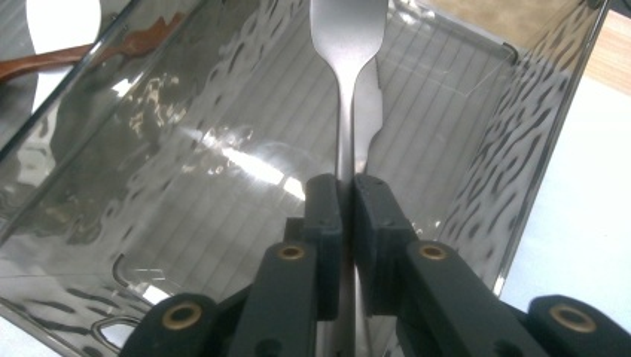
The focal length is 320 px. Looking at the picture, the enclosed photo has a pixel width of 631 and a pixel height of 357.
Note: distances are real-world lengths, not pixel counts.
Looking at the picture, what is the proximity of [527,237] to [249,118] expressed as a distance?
0.184 m

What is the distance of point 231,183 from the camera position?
190 millimetres

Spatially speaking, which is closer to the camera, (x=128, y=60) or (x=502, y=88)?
(x=128, y=60)

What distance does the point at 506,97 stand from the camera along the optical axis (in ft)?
0.675

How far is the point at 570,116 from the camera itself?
0.702 ft

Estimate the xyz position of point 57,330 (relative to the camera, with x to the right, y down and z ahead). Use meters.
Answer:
(-0.081, 0.048, 0.101)

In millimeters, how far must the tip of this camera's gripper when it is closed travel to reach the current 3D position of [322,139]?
94

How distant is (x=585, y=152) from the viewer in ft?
0.686

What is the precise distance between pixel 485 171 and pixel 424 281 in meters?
0.138

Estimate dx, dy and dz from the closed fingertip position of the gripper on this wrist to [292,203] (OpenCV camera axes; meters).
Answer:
(-0.022, 0.008, 0.077)

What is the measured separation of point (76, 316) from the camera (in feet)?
0.383

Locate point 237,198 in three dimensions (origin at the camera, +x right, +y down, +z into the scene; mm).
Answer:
(-45, 12, 188)

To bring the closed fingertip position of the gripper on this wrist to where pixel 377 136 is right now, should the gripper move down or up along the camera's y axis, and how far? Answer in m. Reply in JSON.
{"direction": "up", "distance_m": 0.033}

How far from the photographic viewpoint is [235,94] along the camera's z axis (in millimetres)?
204

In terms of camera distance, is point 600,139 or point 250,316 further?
point 600,139

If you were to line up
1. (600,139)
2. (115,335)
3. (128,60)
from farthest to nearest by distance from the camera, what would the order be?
1. (600,139)
2. (128,60)
3. (115,335)

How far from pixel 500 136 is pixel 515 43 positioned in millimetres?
87

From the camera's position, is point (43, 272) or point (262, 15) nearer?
point (43, 272)

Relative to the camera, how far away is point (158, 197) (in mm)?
184

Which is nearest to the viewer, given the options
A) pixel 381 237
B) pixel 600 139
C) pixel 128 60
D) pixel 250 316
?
pixel 250 316

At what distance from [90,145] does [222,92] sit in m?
0.087

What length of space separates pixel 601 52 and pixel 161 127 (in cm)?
29.3

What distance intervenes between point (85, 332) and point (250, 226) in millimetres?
89

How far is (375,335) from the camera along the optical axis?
0.173 meters

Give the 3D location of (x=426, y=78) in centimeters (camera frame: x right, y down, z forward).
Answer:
(7.5, -6.8, 21.8)

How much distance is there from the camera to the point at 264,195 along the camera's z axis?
0.622ft

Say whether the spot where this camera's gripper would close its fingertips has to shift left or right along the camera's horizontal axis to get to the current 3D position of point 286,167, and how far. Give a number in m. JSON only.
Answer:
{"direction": "left", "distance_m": 0.026}
